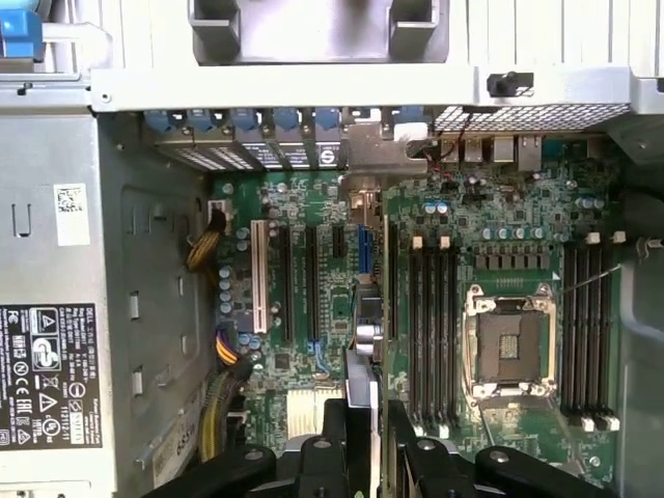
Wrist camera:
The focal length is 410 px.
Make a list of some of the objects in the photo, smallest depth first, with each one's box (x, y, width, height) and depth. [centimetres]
open metal computer case: [0, 0, 664, 498]; 18.5 cm
green computer motherboard: [212, 141, 409, 345]; 31.4 cm

